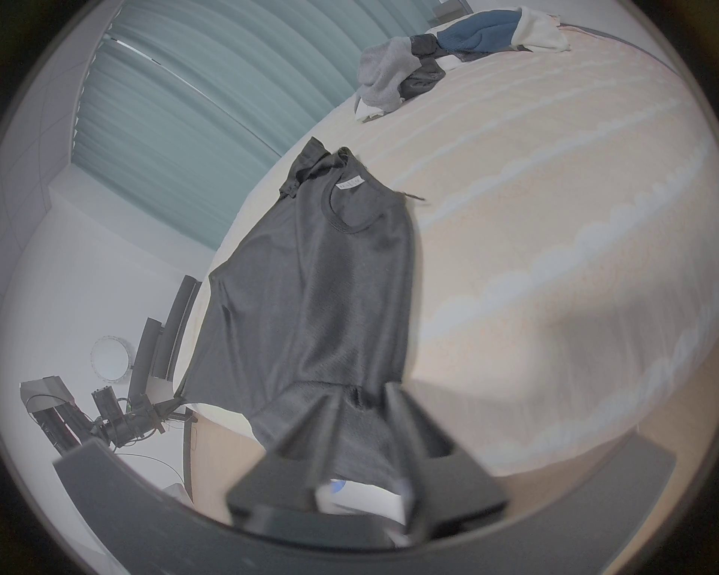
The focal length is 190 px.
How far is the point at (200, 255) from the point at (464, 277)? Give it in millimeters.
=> 2878mm
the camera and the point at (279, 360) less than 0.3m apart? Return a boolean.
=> true
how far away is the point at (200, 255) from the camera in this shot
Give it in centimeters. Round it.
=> 204cm
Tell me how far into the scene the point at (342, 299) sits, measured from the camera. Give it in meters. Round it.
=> 0.15m
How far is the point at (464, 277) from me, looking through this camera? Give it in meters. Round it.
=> 0.10m
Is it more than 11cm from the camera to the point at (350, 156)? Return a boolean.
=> true
